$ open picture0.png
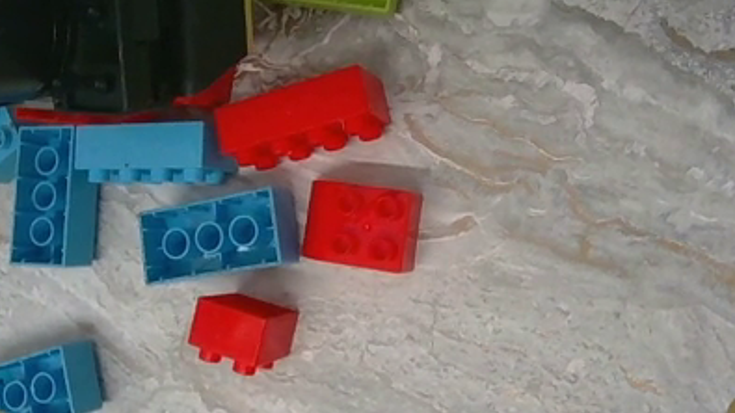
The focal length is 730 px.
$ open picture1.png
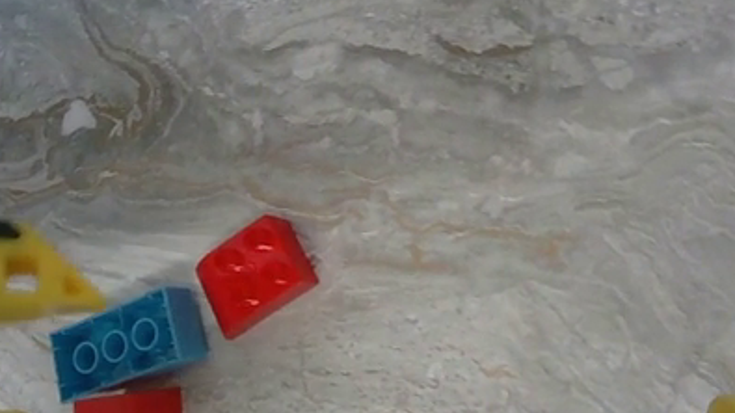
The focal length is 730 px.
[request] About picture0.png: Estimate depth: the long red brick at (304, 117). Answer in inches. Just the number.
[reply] 11.1
